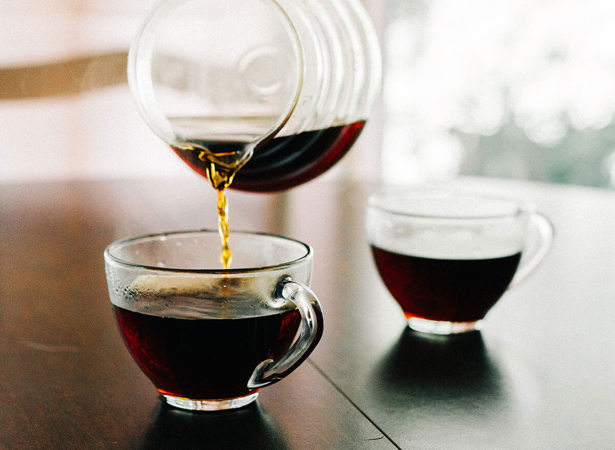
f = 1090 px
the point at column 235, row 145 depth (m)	0.587
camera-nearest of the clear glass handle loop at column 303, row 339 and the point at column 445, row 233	clear glass handle loop at column 303, row 339
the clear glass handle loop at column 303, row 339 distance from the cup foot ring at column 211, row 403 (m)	0.053
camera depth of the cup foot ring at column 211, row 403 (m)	0.506
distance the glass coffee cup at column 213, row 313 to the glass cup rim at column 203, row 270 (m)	0.023
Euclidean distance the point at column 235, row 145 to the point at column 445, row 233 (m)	0.132
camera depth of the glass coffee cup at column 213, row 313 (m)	0.497
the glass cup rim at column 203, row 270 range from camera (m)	0.487
